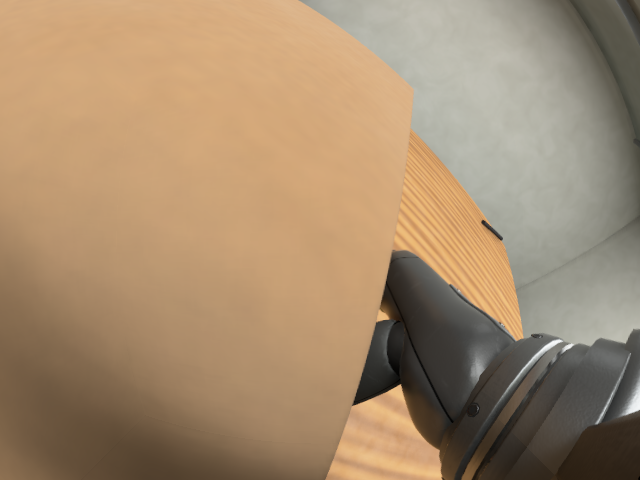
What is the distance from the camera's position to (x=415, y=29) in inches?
79.06

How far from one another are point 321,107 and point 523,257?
4.551m

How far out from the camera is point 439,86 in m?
2.344

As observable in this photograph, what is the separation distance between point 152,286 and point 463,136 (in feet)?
10.984

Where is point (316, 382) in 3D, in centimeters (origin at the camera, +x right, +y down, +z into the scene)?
(0.0, 1.6, 2.6)

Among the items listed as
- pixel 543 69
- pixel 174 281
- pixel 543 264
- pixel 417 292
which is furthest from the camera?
pixel 543 264

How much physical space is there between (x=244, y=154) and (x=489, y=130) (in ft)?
11.060

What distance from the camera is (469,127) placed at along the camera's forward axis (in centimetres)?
250.3

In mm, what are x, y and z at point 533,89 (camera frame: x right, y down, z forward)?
(2410, -1699, 1862)

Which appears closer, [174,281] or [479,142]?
[174,281]

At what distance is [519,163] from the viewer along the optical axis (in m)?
2.480

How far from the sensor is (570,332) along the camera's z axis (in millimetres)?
2258

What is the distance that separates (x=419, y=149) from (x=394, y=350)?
117.4 cm

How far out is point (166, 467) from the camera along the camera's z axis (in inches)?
0.52

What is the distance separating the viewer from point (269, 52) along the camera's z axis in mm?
63

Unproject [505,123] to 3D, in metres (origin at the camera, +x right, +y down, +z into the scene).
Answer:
(2.171, -1.364, 2.275)

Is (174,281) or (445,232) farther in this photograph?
(445,232)

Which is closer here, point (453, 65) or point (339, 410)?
point (339, 410)

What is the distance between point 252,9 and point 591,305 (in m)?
4.529

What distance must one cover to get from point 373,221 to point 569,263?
4.999 m

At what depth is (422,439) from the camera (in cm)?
33.2

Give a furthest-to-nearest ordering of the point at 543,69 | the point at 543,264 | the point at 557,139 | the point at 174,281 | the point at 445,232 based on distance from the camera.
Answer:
1. the point at 543,264
2. the point at 557,139
3. the point at 543,69
4. the point at 445,232
5. the point at 174,281

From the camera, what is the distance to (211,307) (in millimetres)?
24
